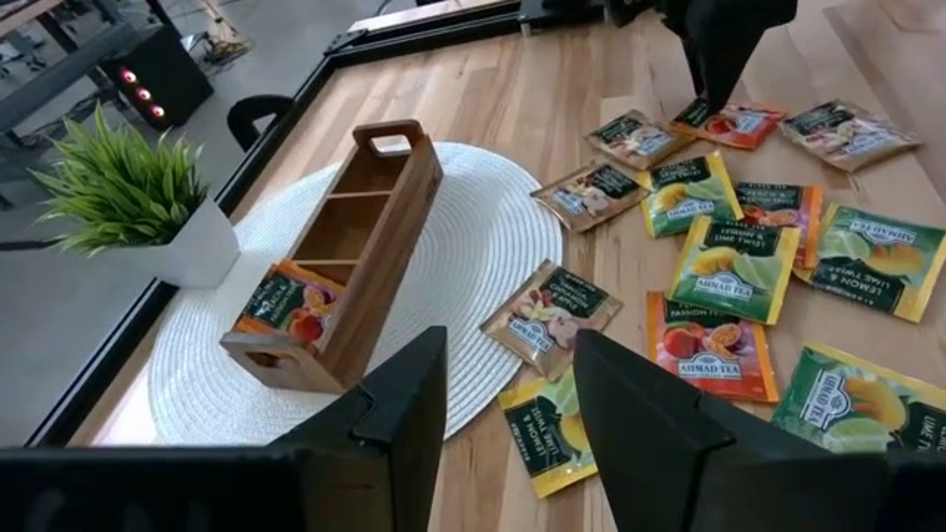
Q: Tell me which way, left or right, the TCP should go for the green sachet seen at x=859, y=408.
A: right
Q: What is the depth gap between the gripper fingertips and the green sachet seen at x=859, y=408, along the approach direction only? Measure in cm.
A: 10.5 cm
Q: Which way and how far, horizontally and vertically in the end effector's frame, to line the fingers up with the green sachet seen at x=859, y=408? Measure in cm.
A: right: 18.3 cm, down: 9.2 cm
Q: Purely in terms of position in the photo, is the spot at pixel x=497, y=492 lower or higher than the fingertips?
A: lower
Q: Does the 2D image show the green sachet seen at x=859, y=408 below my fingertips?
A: yes
